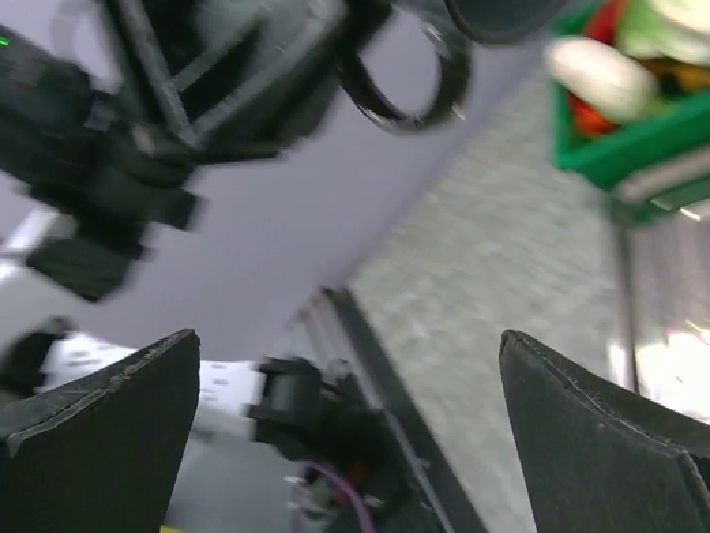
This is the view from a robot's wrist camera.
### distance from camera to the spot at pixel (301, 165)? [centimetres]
74.5 cm

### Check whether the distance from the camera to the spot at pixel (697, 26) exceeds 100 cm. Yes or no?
No

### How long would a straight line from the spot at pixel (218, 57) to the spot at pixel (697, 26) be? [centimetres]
41.2 cm

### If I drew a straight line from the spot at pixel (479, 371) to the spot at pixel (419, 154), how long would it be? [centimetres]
36.6 cm

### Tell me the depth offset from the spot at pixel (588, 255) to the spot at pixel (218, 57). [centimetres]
-29.9 cm

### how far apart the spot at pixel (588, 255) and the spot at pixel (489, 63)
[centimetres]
36.8 cm

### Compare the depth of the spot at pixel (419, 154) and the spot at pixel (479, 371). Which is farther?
The spot at pixel (419, 154)

